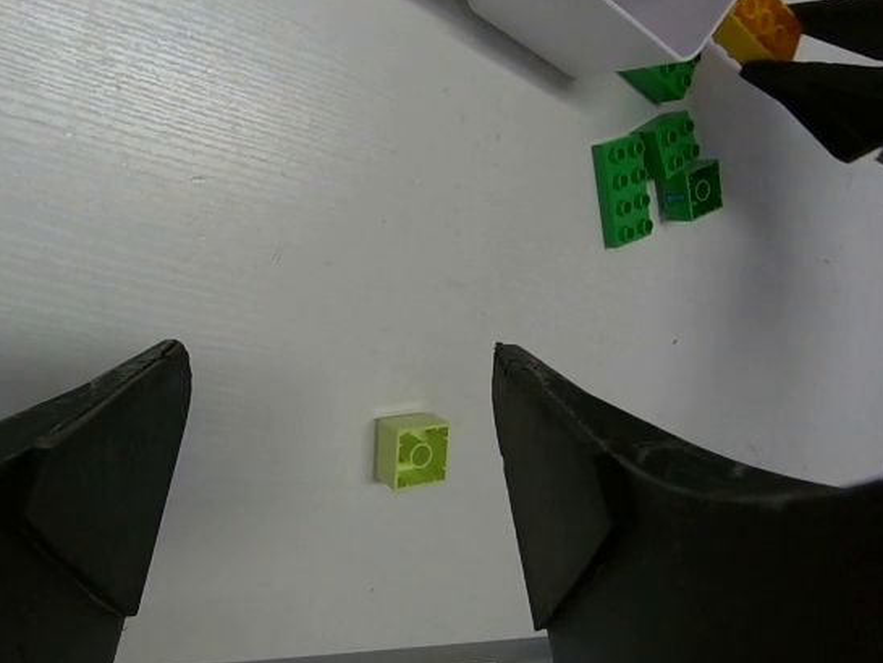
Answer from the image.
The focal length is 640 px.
**Question:** In terms of width, is the dark green lego located at (x=691, y=194) smaller than 2 centimeters?
1: Yes 2: No
**Answer:** 2

**Question:** What 3D move in camera directions (left/right, up/down, forward/back) takes the dark green lego located at (x=691, y=194) to the position of the green brick located at (x=620, y=165)?
1: right: 5.2 centimeters; up: 1.5 centimeters; back: 1.8 centimeters 2: left: 5.2 centimeters; up: 1.5 centimeters; back: 1.8 centimeters
**Answer:** 2

